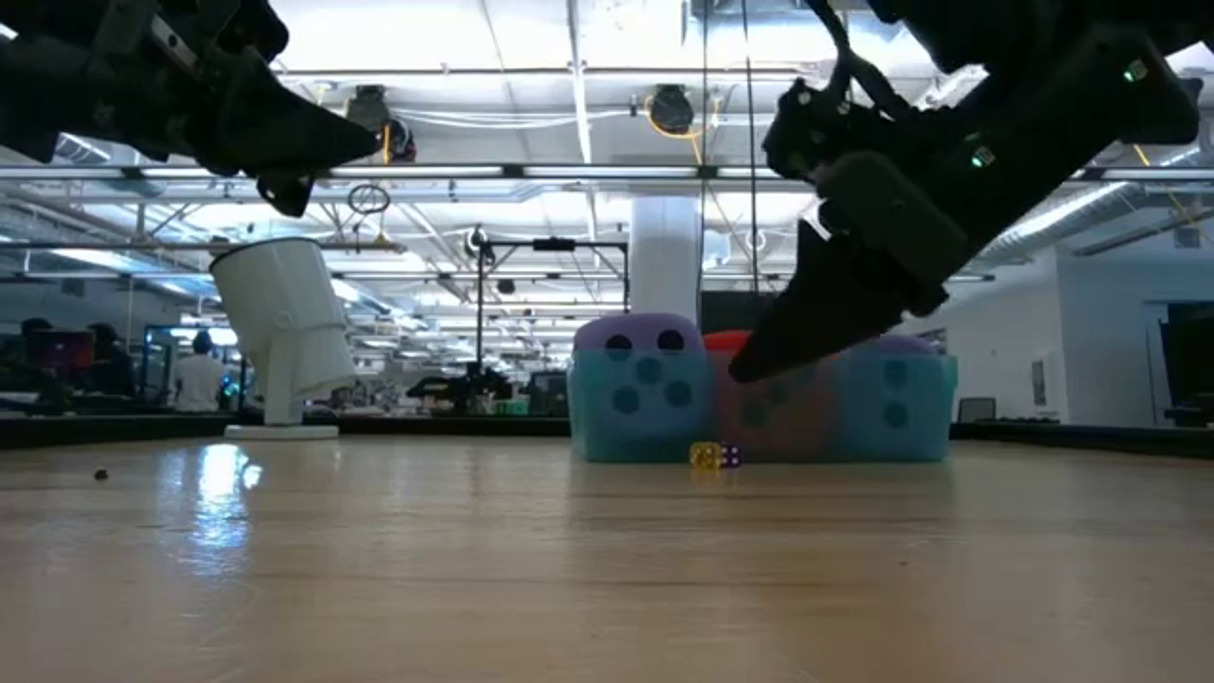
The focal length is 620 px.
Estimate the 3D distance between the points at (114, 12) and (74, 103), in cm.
10.6
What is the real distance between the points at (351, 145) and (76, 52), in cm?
15.8
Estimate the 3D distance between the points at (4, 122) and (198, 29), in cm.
12.3
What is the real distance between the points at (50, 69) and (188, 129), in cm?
8.1
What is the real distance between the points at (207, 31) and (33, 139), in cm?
13.0
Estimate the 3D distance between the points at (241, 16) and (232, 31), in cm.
1.1
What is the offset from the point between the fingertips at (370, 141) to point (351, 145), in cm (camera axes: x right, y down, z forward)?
-0.8, 0.5, -0.9
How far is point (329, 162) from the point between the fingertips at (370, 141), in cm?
3.1
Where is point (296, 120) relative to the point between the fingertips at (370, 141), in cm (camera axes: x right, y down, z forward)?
-3.7, -0.7, -1.6
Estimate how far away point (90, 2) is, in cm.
35.7
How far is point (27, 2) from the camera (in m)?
0.368
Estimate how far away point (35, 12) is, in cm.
36.4
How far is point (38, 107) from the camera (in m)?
0.356
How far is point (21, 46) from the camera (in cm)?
35.0
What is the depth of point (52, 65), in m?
0.347
